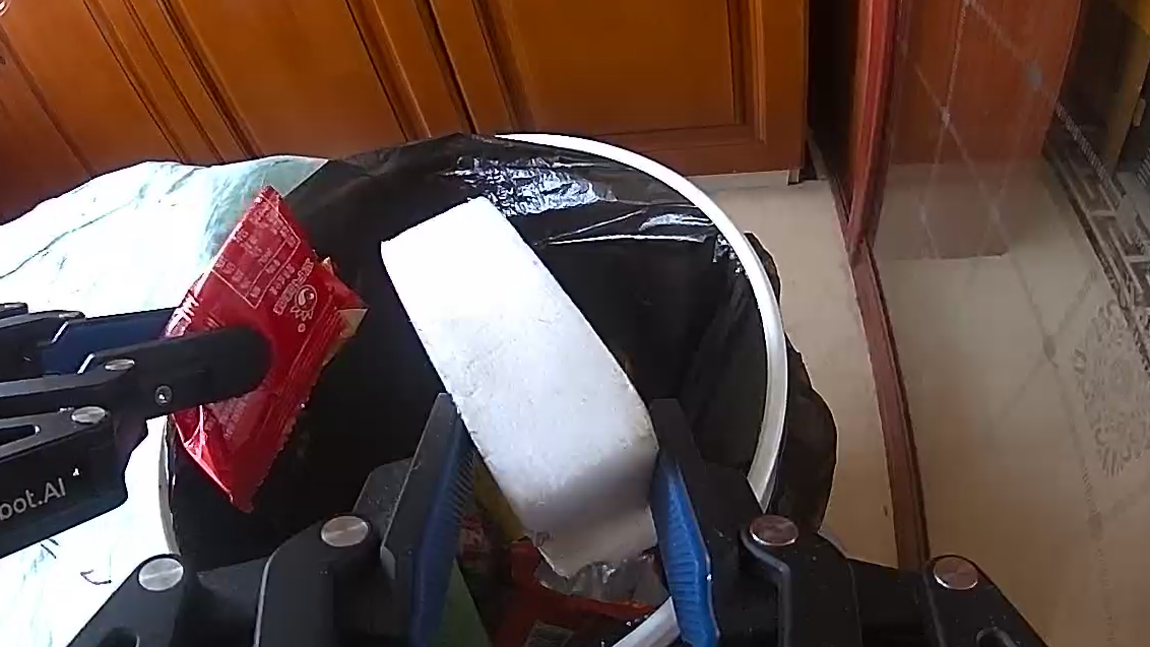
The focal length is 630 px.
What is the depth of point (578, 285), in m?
0.242
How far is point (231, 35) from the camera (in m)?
0.757
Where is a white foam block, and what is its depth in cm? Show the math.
Location: (527, 357)
Opposite edges: (465, 424), (608, 348)
Apparent size = √((608 − 465)² + (424 − 348)²) = 162 px
Actual size ≈ 2.9 cm
Distance from the camera = focal length × actual size ÷ apparent size = 630 × 2.9 ÷ 162 = 11.3 cm
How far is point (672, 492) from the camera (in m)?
0.089
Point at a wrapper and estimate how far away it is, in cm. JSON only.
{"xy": [263, 326], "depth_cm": 16.2}
